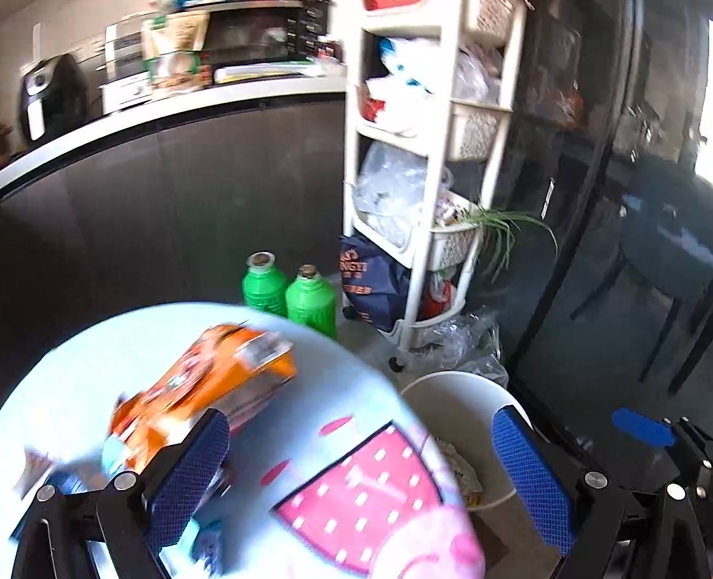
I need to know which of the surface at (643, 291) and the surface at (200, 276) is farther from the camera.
Between the surface at (643, 291) and the surface at (200, 276), the object deeper in the scene is the surface at (200, 276).
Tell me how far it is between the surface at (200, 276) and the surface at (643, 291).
The segment joining the surface at (200, 276) and the surface at (643, 291) has a length of 48.9 inches.
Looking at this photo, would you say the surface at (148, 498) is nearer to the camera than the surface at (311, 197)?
Yes
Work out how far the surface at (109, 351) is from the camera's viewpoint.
Relative to the camera, the surface at (109, 351) sits at a depth of 12.2 inches.
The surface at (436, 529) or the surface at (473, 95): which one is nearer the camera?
Depth-wise, of the surface at (436, 529) and the surface at (473, 95), the nearer is the surface at (436, 529).
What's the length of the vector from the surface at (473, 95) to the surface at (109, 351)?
Measured in 3D, the distance from the surface at (473, 95) to the surface at (109, 351) is 27.9 inches.
